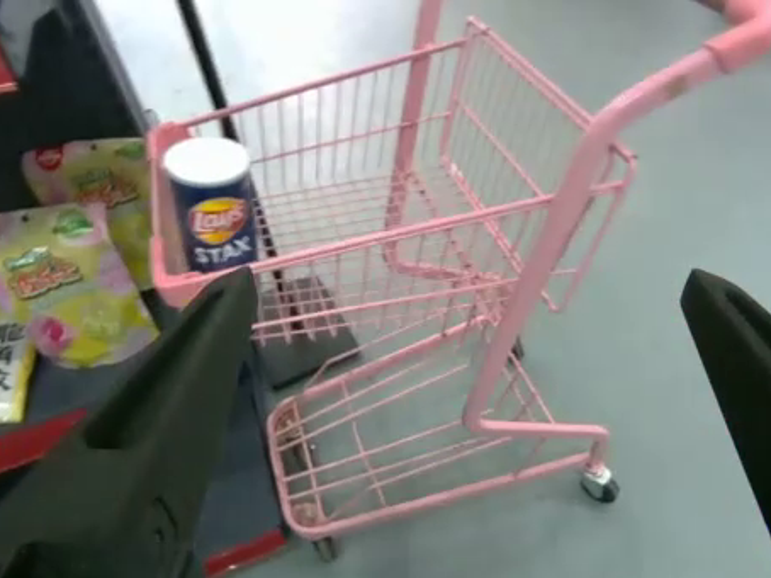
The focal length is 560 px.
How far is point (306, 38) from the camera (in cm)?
257.4
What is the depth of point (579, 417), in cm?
126.7
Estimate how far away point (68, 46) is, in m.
0.667
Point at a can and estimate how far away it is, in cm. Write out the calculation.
Position in the image: (206, 162)
Opposite edges: (178, 211), (255, 192)
Size in pixels = √((255 - 178)² + (211 - 192)²) = 79 px
Actual size ≈ 6.7 cm
Distance from the camera = focal length × actual size / size in pixels = 560 × 6.7 / 79 = 47.5 cm
